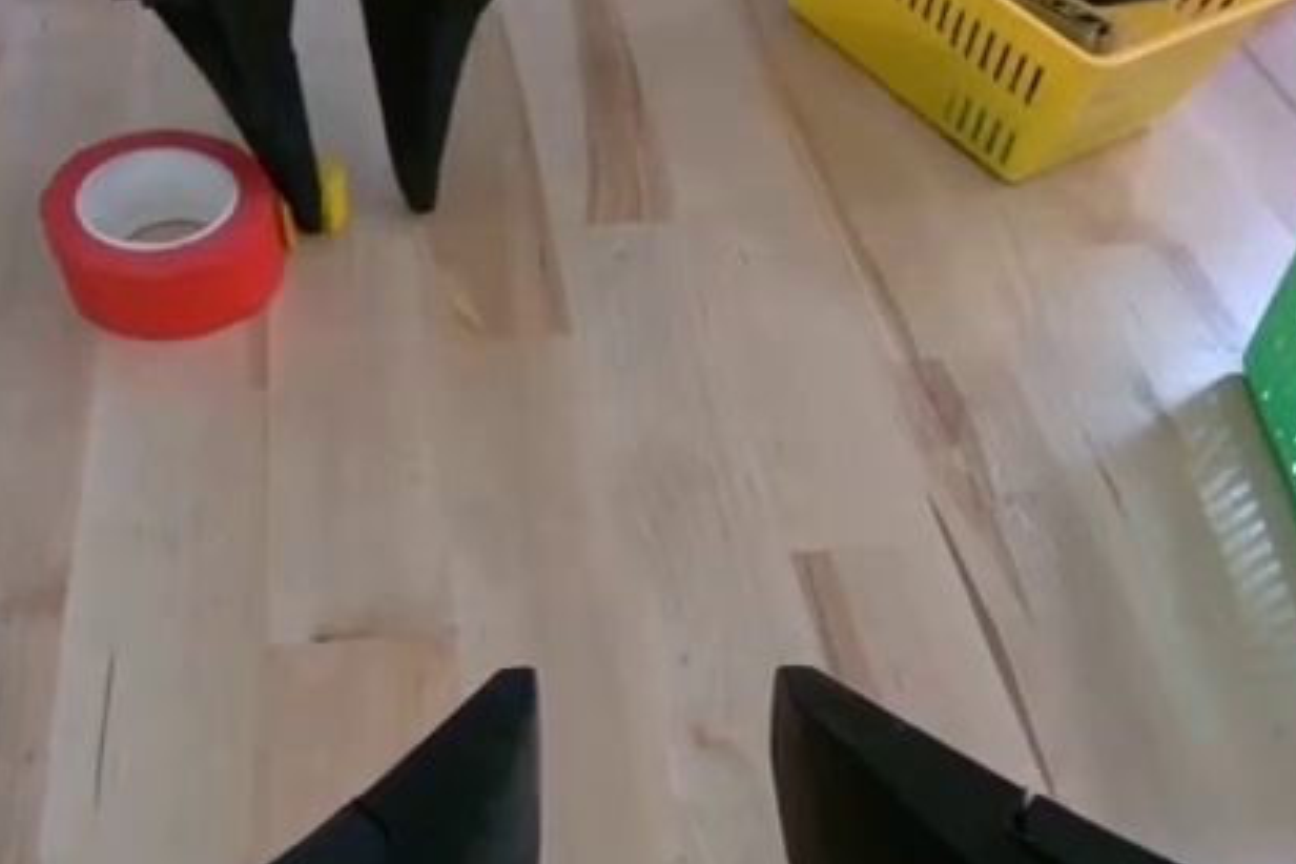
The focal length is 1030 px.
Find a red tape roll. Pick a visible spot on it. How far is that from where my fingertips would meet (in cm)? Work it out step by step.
Where the fingertips would meet: pixel (678, 730), depth ≈ 10.9 cm
Red tape roll: pixel (162, 288), depth ≈ 27.3 cm
Ahead = object depth − fingertip depth = 27.3 − 10.9 = 16.4 cm
Right of the fingertips ≈ -12.1 cm
Down from the fingertips ≈ -8.9 cm
Straight-line distance = √(ahead² + right² + down²) = √(16.4² + (-12.1)² + (-8.9)²) = 22.2 cm
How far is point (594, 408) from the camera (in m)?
0.286
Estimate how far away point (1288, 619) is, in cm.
27.0
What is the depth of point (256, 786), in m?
0.220
